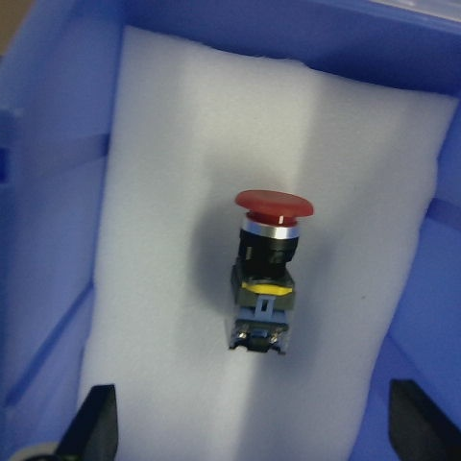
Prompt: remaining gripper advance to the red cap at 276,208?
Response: About 6.1 cm.

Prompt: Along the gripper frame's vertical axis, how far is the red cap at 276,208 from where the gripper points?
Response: 6.4 cm up.

